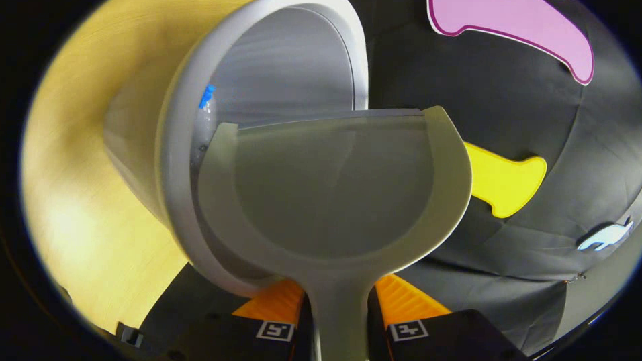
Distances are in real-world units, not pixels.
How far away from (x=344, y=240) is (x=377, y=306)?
55mm

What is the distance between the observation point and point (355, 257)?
13.2cm

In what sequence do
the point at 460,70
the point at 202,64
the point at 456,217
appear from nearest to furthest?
the point at 202,64 → the point at 456,217 → the point at 460,70

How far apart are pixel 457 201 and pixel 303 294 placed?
0.123 m

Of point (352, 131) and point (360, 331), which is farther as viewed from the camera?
point (352, 131)

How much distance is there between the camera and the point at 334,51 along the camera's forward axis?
182 mm

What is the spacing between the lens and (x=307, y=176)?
0.513ft

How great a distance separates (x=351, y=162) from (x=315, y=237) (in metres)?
0.066

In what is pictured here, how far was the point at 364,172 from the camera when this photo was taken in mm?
154

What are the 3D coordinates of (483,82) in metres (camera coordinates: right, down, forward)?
(0.285, -0.197, 0.262)

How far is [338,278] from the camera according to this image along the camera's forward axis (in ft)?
0.391

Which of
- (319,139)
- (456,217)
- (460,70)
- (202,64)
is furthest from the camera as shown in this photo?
(460,70)

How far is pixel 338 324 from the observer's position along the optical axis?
92 mm

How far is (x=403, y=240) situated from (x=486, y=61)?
0.386 m

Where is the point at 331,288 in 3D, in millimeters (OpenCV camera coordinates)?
(5, 73, 114)

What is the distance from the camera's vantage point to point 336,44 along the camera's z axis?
173 mm

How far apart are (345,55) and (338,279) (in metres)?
0.227

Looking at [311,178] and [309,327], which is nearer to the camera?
[309,327]

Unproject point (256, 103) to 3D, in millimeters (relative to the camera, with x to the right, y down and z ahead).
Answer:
(-72, -94, 214)

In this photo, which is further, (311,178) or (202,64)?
(311,178)

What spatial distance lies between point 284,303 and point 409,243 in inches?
3.52

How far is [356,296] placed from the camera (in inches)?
4.22

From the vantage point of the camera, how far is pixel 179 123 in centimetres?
7.1
